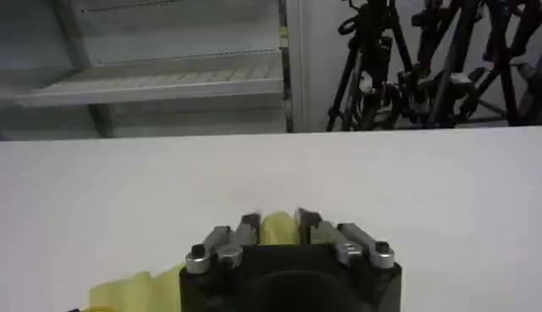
1. How big is the depth gap between the spot at <152, 65> and the spot at <378, 58> (cm)? Digits only.
31.8
2. Where along the depth axis is the spot at <310, 102>, counting from the camera (cm)? Digits only.
130.0
3. Depth estimate for the spot at <286, 110>, please. Give it in cm. Digits only.
70.5
4. Could you estimate how far the spot at <77, 297> is from the camera (cm)? Digits only.
19.1
5. Find the distance between the spot at <115, 97> and the camera. Give it in cm. Digits only.
84.5
6. How far is the spot at <207, 129> from where the picture was taken (cm)? Digits only.
126.7
